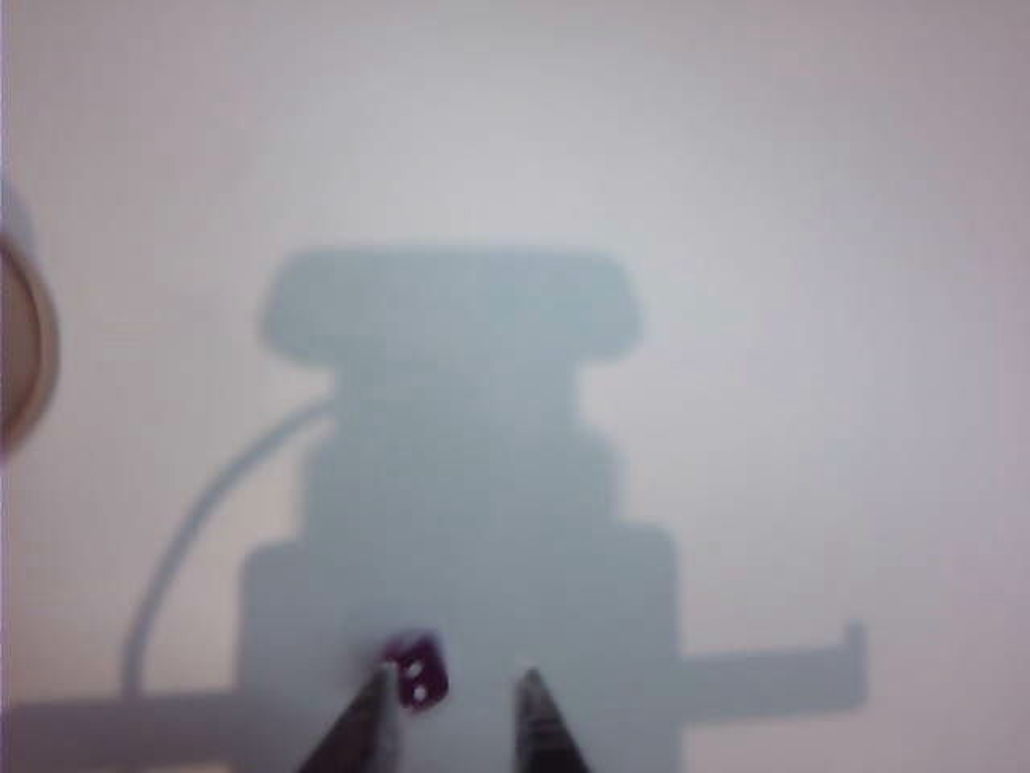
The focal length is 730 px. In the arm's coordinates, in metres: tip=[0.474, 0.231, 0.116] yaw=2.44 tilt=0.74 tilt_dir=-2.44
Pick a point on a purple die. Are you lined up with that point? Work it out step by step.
Purple die: pixel (419, 675)
Where the gripper would land if it went straight down: (440, 604)
Offset right in the picture: about -0.004 m
Offset up in the picture: about -0.012 m
Picture right, in the arm's axes = (cos(yaw), sin(yaw)) = (cos(2.44), sin(2.44)) = (-0.764, 0.645)
Picture up, in the arm's axes = (-sin(yaw), cos(yaw)) = (-0.645, -0.764)
Move = offset right * picture right + offset up * picture up = -0.004 * (-0.764, 0.645) + (-0.012) * (-0.645, -0.764) = (0.011, 0.007) m
Goal = tip + move = (0.474, 0.231) + (0.011, 0.007) = (0.485, 0.238) m
Length of the move = sqrt(0.011^2 + 0.007^2) = 0.013 m
Lined up (within 0.02 m)? 0.013 < 0.02, so yes
